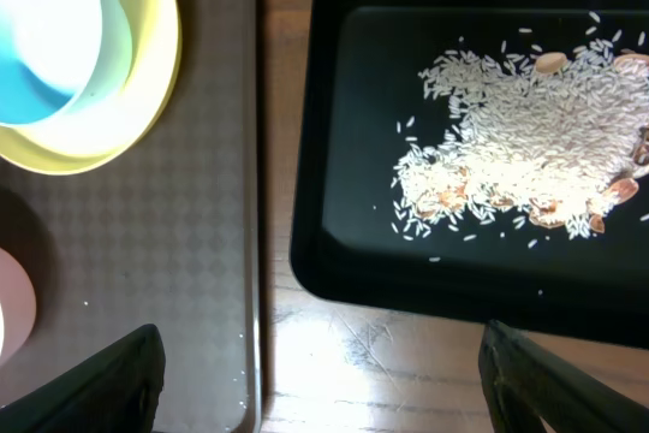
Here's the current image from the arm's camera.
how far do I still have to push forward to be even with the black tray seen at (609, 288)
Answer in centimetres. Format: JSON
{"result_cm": 11.8}
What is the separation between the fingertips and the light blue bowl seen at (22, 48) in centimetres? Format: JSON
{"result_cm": 32.1}
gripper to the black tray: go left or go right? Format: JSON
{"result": "right"}
